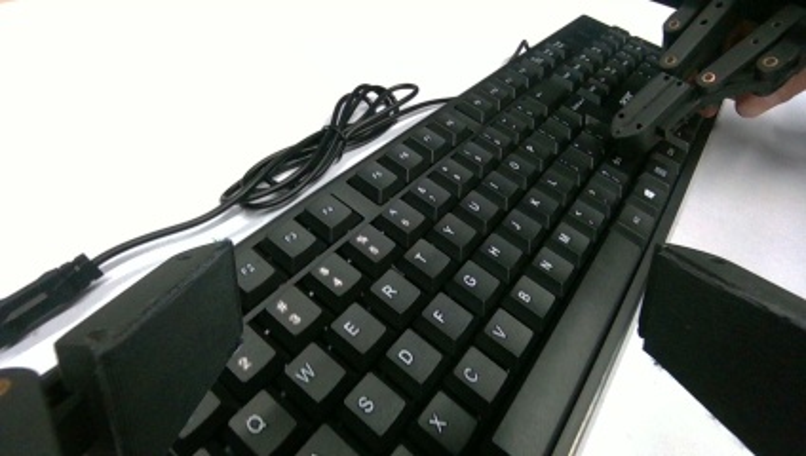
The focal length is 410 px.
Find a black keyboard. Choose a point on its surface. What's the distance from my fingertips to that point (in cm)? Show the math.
Where the fingertips would meet: pixel (438, 255), depth ≈ 11.4 cm
Black keyboard: pixel (440, 282), depth ≈ 15.2 cm
Forward = object depth - fingertip depth = 15.2 - 11.4 = 3.8 cm
Right of the fingertips ≈ 0.4 cm
Down from the fingertips ≈ 1.2 cm
Total distance = √(forward² + right² + down²) = √(3.8² + 0.4² + 1.2²) = 4.0 cm
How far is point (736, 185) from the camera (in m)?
0.243
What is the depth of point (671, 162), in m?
0.224
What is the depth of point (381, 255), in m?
0.151
